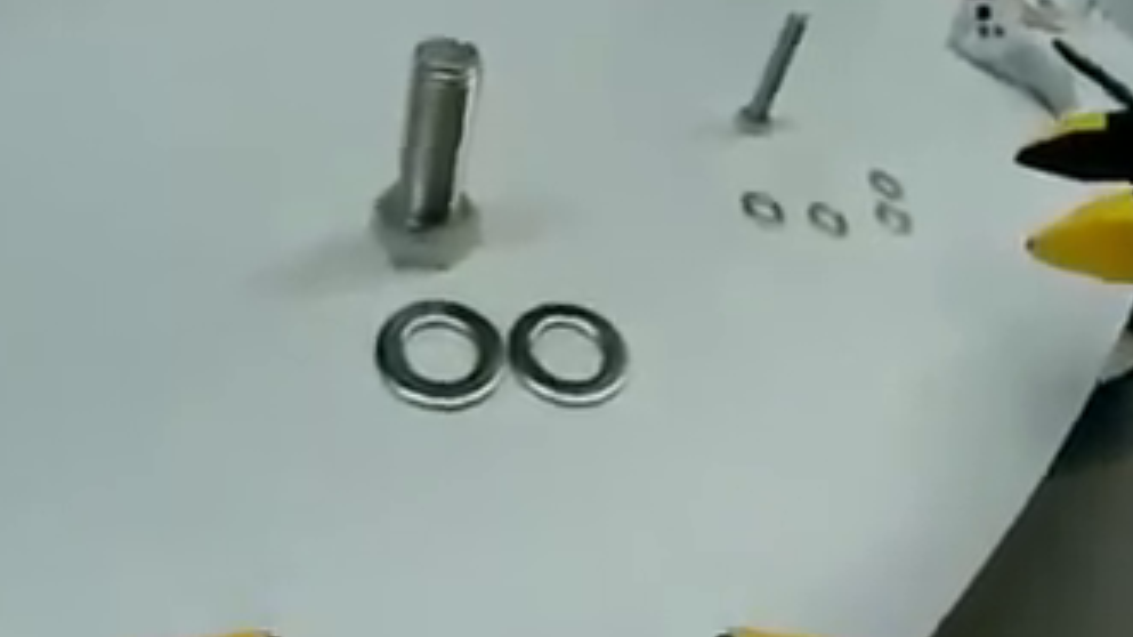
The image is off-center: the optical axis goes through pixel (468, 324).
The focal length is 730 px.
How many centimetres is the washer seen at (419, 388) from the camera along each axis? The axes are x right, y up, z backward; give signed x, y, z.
(-1.9, -1.8, -19.6)

